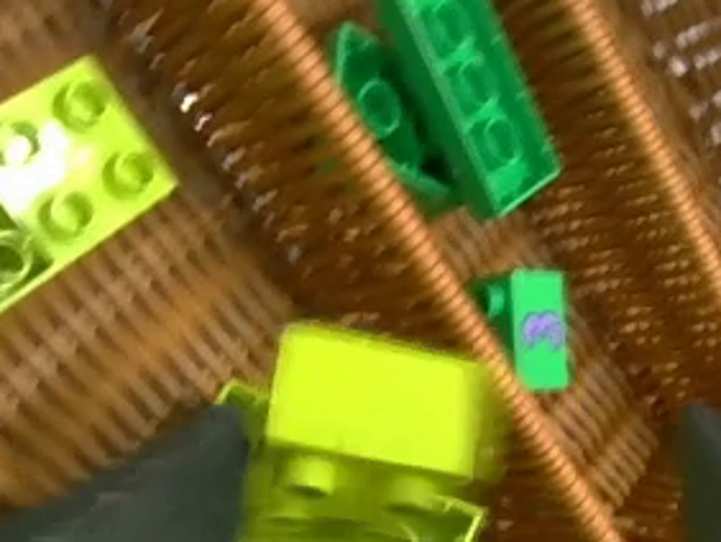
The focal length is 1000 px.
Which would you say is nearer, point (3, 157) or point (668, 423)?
point (3, 157)

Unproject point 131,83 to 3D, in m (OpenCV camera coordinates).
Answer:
(-0.051, -0.042, 0.236)

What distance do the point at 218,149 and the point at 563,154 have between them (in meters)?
0.105

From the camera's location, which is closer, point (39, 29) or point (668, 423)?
point (39, 29)

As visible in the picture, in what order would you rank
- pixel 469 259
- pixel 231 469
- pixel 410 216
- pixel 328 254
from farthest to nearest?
pixel 469 259, pixel 328 254, pixel 410 216, pixel 231 469

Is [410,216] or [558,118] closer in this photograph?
[410,216]

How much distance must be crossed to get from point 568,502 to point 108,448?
106 millimetres

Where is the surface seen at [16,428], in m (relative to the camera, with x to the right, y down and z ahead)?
(-0.069, 0.032, 0.213)

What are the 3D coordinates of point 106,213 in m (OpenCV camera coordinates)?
(-0.050, -0.011, 0.210)

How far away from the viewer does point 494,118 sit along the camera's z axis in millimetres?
259

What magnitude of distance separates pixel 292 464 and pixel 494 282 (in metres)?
0.093

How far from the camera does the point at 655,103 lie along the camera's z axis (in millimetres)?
356

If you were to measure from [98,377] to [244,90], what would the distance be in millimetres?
69

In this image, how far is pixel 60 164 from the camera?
20.6 cm

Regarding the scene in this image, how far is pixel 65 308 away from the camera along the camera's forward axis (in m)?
0.224

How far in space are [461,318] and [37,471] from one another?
93 millimetres

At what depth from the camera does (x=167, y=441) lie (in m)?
0.132

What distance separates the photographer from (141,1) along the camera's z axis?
0.728 ft

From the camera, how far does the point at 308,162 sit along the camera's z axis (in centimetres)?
21.8

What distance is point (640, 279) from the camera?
29.8 centimetres

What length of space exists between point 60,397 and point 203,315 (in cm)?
3.8

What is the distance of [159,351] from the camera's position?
0.234 meters

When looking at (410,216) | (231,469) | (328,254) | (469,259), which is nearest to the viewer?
(231,469)
